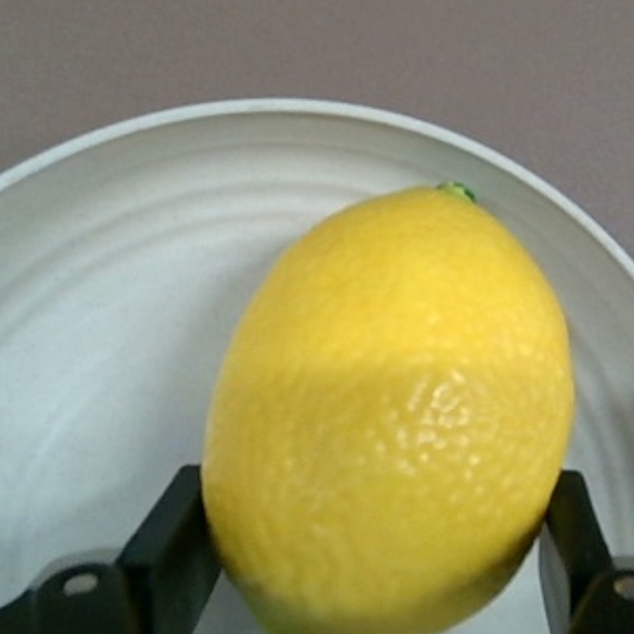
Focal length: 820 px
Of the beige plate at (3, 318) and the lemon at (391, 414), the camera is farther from the beige plate.
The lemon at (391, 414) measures 6.5 centimeters across.
